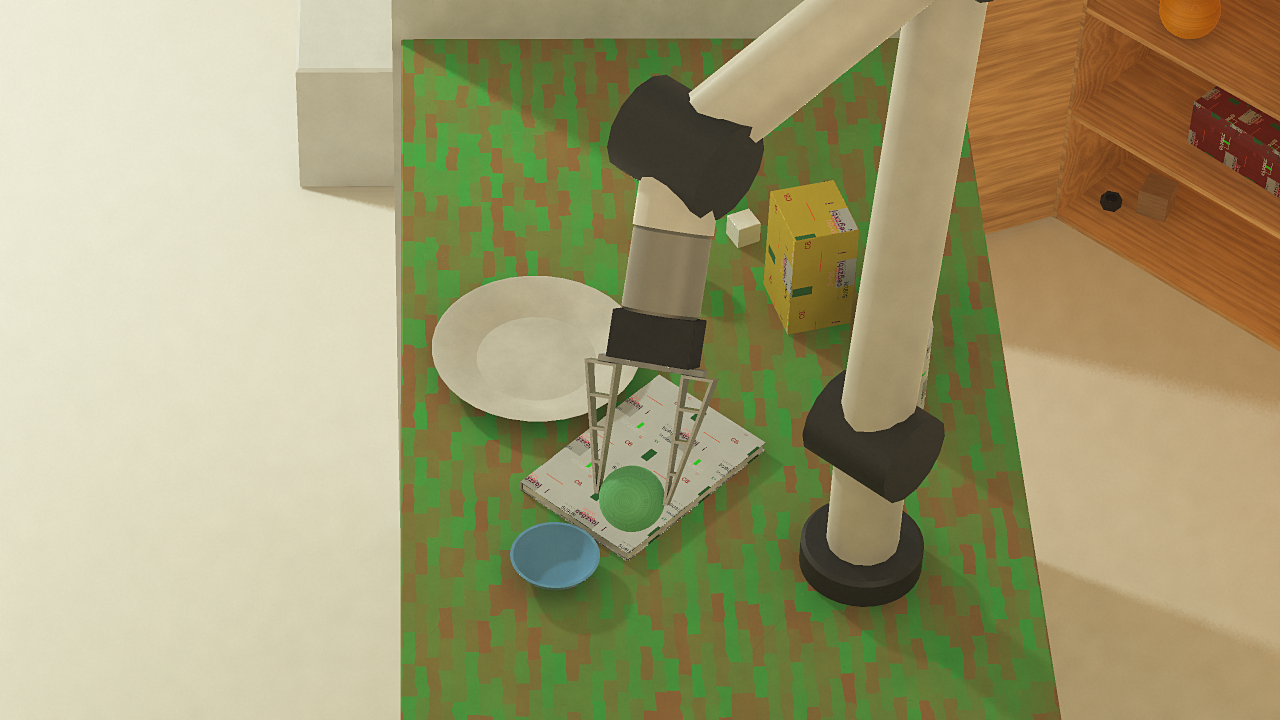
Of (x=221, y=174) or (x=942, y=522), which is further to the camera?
(x=221, y=174)

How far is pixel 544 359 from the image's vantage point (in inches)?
154.80

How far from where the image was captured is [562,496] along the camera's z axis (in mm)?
3785

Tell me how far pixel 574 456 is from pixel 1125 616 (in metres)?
1.177

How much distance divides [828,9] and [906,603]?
71.5cm

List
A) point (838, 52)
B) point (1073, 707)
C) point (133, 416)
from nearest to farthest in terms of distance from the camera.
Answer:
1. point (838, 52)
2. point (1073, 707)
3. point (133, 416)

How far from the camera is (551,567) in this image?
146.76 inches

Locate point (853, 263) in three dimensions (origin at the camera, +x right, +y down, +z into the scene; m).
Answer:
(0.216, -0.098, 3.930)

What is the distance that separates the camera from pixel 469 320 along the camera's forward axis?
3957 millimetres

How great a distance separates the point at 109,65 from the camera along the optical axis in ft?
17.913

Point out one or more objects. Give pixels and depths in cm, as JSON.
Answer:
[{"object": "plate", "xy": [527, 347], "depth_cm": 394.4}, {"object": "block", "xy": [743, 228], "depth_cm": 405.0}]

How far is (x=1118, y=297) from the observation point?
5184 mm

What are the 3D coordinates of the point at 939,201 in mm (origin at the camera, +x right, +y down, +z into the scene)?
(262, -139, 3408)

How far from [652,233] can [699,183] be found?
0.064 metres

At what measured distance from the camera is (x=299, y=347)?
506.6 centimetres

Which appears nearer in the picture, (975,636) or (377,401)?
(975,636)

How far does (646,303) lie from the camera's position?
3269mm

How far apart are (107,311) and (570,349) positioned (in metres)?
1.320
